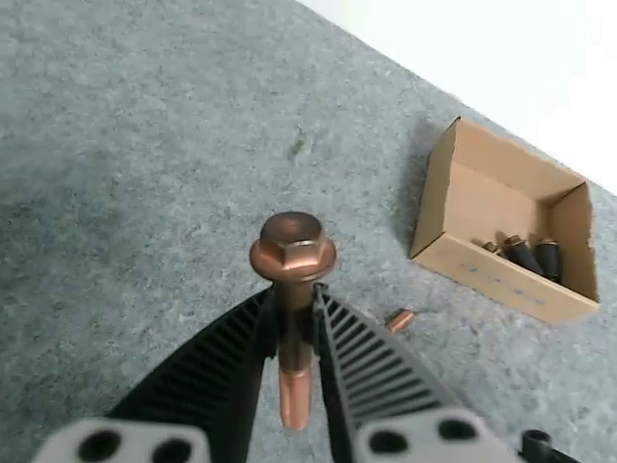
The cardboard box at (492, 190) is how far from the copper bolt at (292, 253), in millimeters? 385 mm.
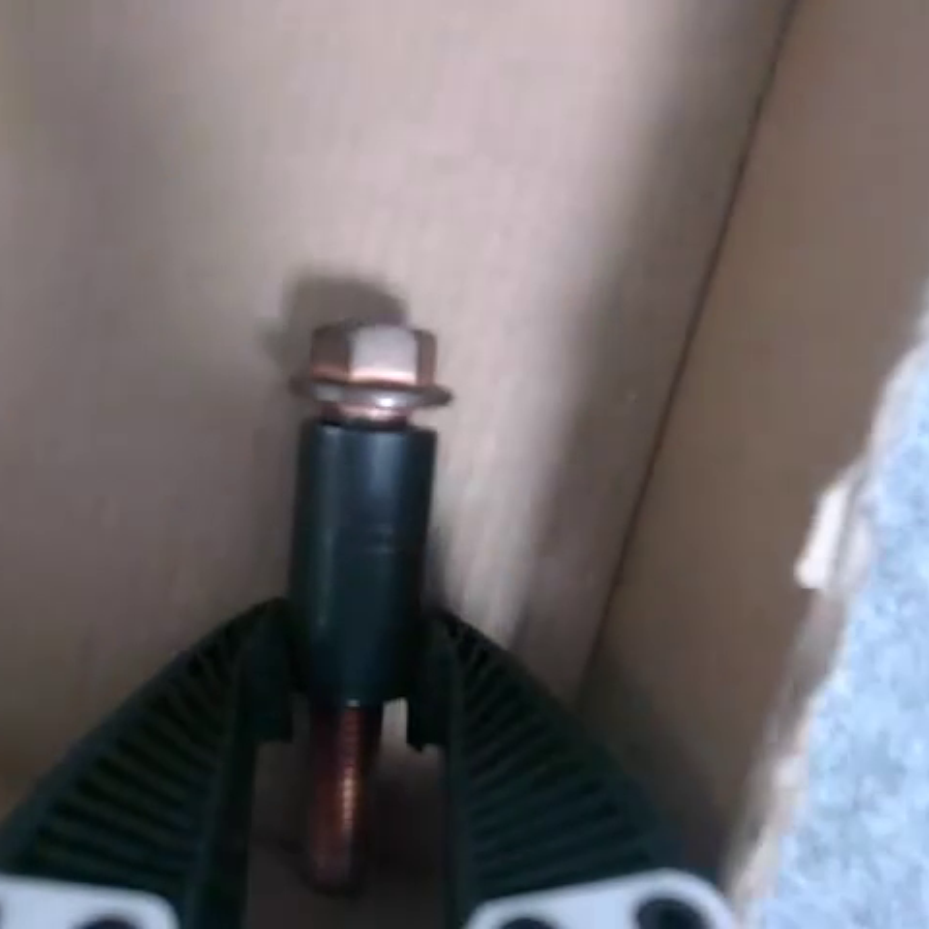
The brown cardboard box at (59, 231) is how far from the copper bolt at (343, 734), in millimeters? 84 mm.
